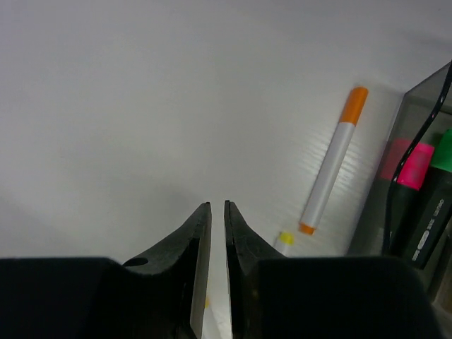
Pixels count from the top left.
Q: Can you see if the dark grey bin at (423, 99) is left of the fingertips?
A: No.
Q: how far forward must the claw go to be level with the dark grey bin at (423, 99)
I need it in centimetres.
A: Roughly 8.2 centimetres ahead of the tips.
